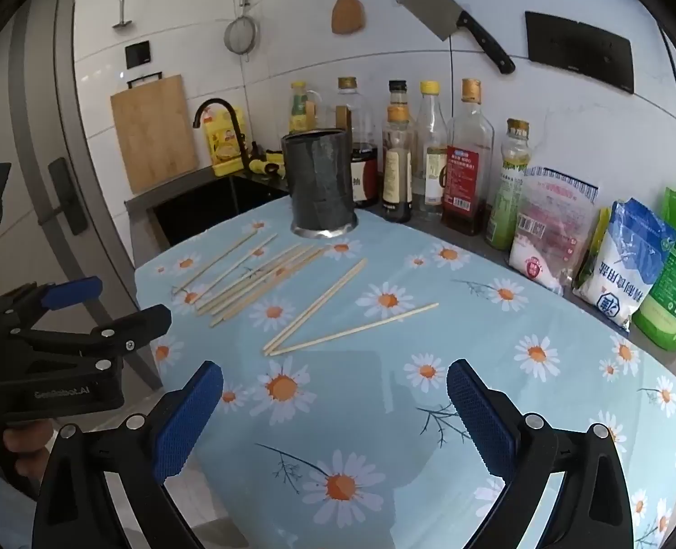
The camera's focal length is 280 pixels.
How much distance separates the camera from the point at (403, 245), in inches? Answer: 16.4
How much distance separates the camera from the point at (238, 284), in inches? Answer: 14.5
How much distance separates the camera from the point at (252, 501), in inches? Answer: 5.9
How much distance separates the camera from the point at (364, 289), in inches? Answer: 13.4
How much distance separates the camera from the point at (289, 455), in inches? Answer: 7.2
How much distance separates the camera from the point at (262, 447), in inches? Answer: 7.5
